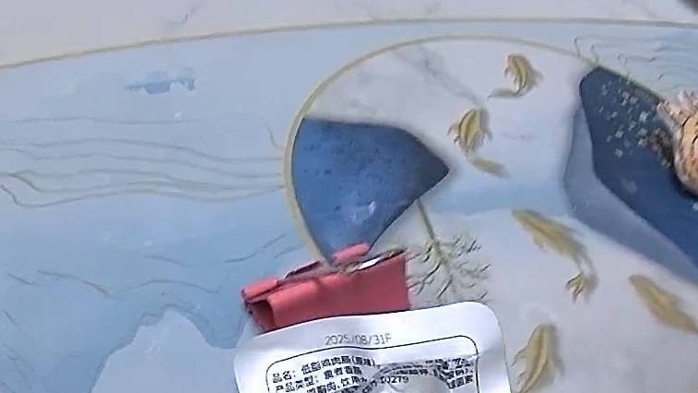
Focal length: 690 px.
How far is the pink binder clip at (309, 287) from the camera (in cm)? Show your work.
Actual size ≈ 5.8 cm
Opposite edges: (242, 299), (407, 272)
Size in pixels = √((407 - 242)² + (299 - 272)²) = 167 px
Distance from the camera = focal length × actual size / size in pixels = 690 × 5.8 / 167 = 24.0 cm
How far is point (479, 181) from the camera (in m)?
0.308
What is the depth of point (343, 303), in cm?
22.8
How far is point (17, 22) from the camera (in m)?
0.347
